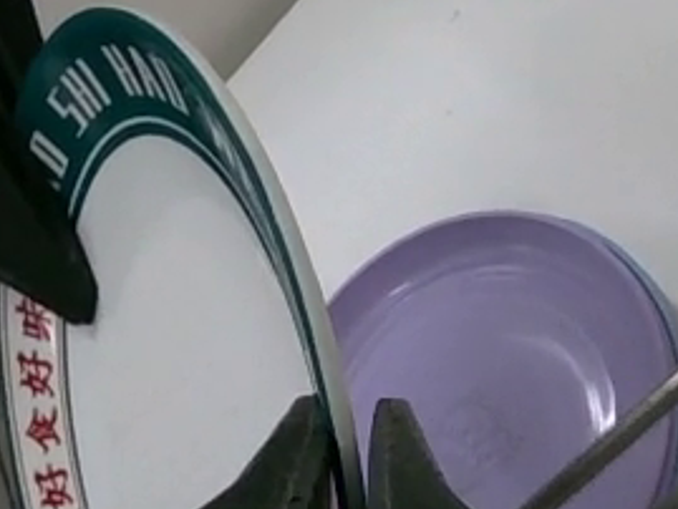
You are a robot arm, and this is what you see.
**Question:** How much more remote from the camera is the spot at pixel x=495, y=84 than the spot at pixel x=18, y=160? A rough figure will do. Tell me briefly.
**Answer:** Roughly 13 inches.

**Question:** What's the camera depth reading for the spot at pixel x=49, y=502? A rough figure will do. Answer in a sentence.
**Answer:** It's about 11 inches away.

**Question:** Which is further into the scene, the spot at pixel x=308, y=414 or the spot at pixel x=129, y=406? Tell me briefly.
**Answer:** Looks like the spot at pixel x=129, y=406.

